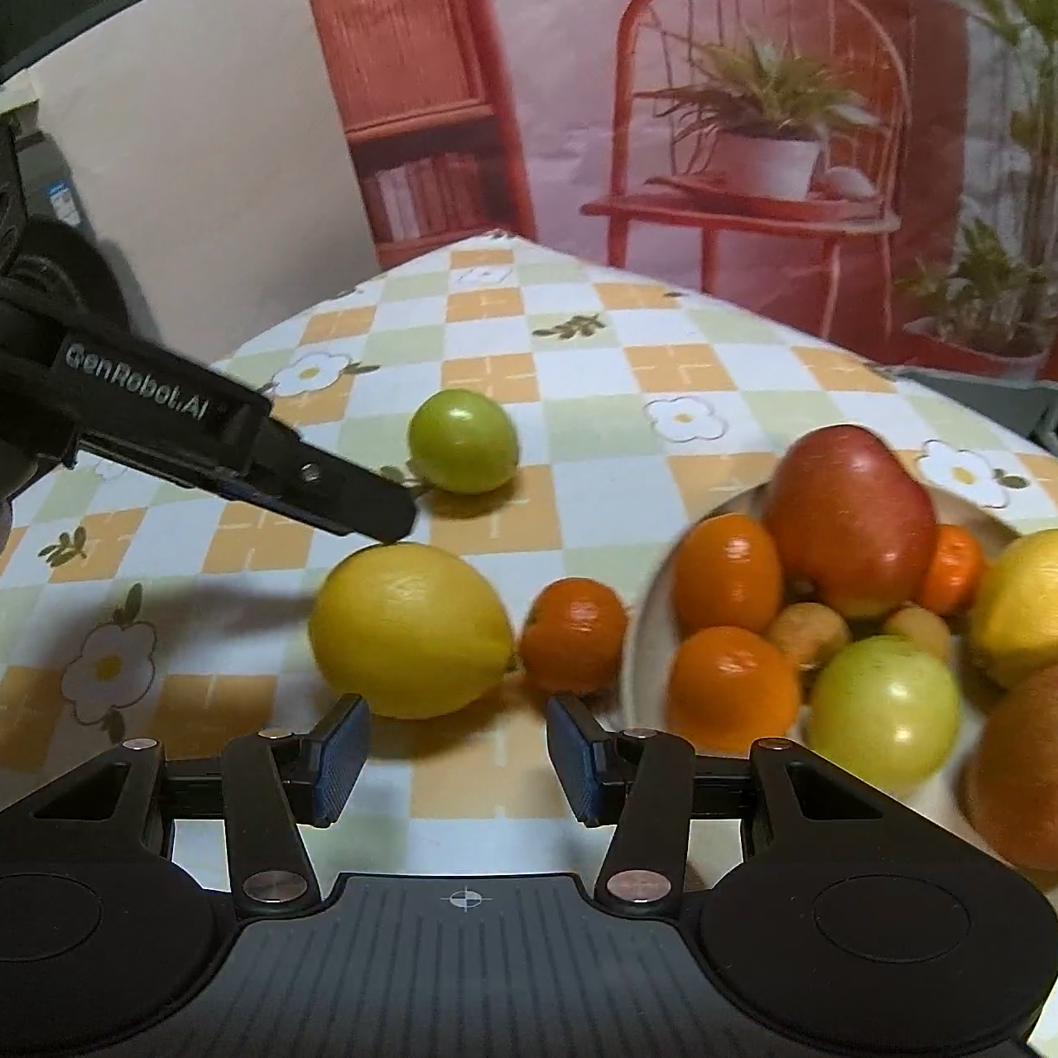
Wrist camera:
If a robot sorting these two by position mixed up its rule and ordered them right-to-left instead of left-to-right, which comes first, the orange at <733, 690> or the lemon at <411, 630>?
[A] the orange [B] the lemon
A

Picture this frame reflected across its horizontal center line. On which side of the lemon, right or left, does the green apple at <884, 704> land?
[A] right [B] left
A

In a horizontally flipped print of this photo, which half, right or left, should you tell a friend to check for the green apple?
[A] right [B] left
B

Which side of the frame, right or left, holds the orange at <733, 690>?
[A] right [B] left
A

